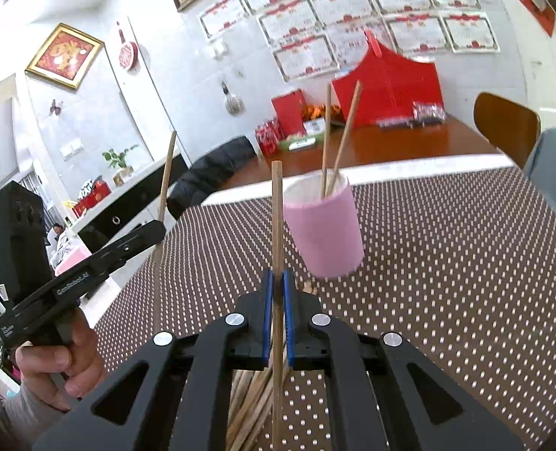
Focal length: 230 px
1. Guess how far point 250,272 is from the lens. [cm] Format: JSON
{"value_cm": 34.6}
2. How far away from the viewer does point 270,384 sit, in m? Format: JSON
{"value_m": 0.186}
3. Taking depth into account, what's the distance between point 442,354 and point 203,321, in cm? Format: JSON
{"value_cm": 29.2}
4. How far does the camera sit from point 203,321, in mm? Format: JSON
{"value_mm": 291}
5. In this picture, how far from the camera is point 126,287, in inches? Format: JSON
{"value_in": 17.2}
